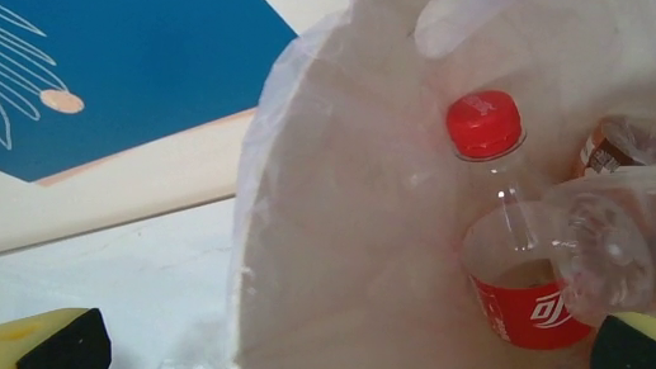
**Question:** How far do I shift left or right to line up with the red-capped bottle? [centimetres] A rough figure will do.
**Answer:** 7 cm to the right

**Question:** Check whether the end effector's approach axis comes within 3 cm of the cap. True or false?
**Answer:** False

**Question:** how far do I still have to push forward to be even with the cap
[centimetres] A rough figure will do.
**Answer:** Around 12 cm

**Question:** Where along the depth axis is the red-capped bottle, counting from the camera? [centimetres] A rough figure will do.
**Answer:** Around 23 cm

